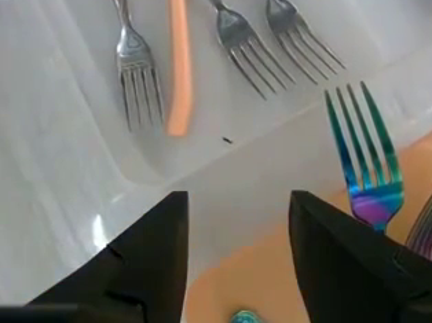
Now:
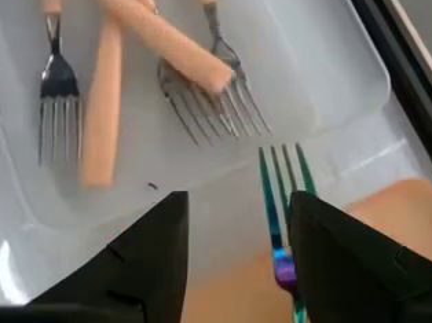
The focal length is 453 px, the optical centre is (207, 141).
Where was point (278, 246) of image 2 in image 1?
[352, 184]
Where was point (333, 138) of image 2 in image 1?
[399, 72]
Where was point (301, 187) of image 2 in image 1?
[368, 121]
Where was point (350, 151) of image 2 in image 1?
[418, 84]
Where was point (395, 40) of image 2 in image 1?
out of view
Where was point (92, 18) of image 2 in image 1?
out of view
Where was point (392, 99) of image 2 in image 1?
out of view
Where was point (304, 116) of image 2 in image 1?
[367, 54]
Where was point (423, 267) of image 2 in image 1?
on the gripper
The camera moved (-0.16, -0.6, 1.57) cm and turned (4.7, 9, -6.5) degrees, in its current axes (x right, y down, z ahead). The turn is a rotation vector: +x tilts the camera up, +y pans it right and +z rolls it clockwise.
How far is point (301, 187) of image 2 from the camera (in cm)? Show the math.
In image 1: (368, 121)
Lens distortion: small
Without the rotation = (368, 121) rotated by (-4.7, -9, 6.5) degrees = (291, 172)
Shift in y = 172 − 187 = -15 px
Pixels from centre = 172 − 141 = 31 px
Depth = (focal length × move down − pixels from centre × move ahead) / shift = (453 × (-0.6) − 31 × 1.57) / (-15) = (-271.8 − 48.67) / (-15) = -320.47 / (-15) = 21.4 cm
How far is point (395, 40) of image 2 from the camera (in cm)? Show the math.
In image 1: out of view, so can't triangulate
Depth ≈ 29.5 cm
